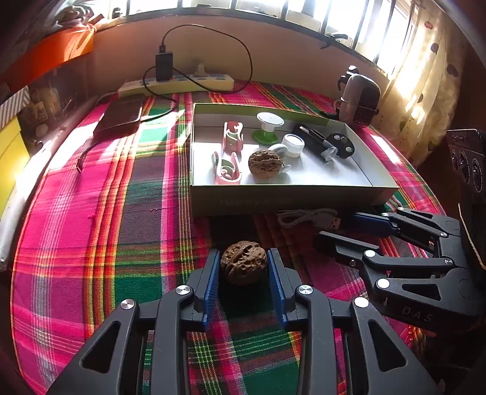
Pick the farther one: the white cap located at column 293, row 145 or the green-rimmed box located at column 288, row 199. It's the white cap.
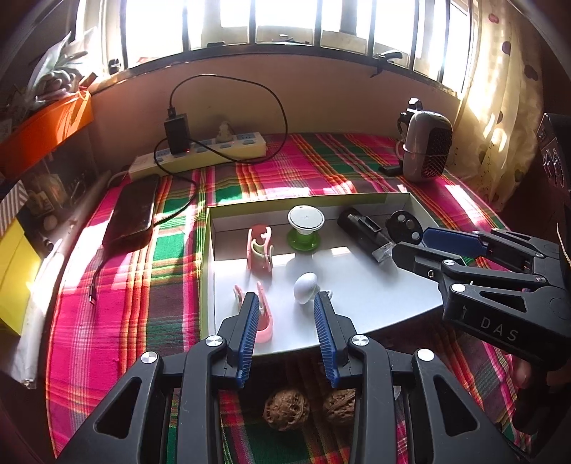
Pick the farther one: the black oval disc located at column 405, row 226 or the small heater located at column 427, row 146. It's the small heater.
